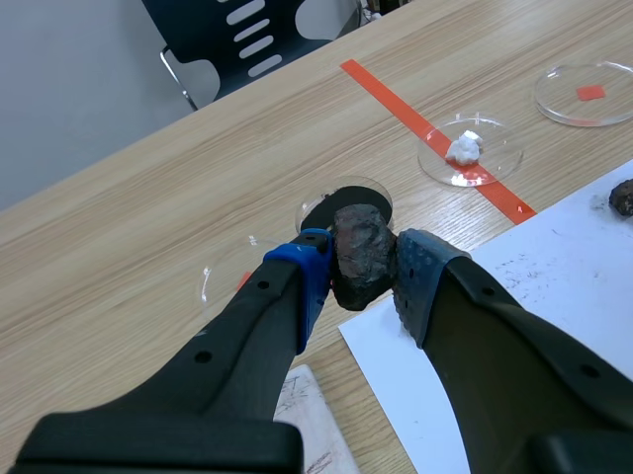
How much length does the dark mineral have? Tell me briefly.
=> The longest side of the dark mineral is approximately 3.5 centimeters.
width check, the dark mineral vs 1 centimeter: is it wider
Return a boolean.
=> true
